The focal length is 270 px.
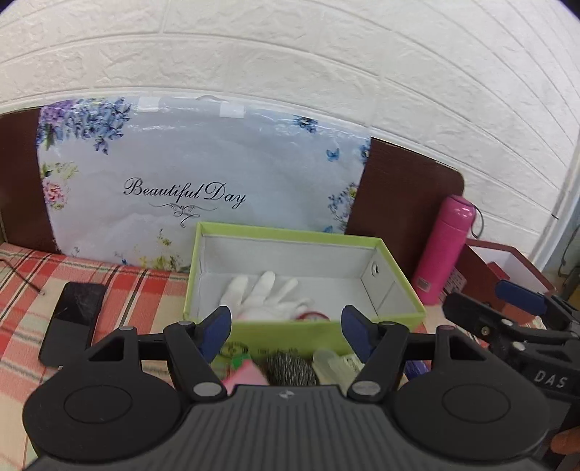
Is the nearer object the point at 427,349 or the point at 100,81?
the point at 427,349

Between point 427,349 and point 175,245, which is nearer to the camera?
point 427,349

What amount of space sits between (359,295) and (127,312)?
0.352m

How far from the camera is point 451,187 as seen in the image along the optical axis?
0.397m

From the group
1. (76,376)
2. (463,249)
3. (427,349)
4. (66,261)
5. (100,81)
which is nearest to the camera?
(76,376)

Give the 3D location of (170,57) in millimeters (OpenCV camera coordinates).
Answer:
(-147, -238, 258)

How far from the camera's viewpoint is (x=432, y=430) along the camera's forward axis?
0.041m

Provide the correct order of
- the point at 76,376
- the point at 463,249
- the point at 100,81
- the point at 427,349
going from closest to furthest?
the point at 76,376 < the point at 427,349 < the point at 100,81 < the point at 463,249

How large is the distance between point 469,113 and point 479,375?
1.535ft

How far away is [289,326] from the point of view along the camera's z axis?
0.254m

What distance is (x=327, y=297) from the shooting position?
1.321ft

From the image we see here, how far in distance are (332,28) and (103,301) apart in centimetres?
48.2

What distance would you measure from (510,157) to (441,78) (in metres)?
0.256

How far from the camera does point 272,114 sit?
30.7 cm

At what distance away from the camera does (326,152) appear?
0.339 m

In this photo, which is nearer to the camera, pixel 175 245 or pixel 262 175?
pixel 262 175

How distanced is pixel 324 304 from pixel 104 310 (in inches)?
12.47

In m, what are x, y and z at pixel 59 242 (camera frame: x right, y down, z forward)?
(-0.394, -0.004, 0.345)

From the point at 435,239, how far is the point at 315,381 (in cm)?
30.6

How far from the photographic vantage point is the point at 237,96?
0.993ft

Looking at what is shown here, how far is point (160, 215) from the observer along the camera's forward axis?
1.166ft

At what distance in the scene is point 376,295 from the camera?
0.404 metres

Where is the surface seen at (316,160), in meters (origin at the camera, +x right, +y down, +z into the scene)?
(0.040, -0.112, 0.343)
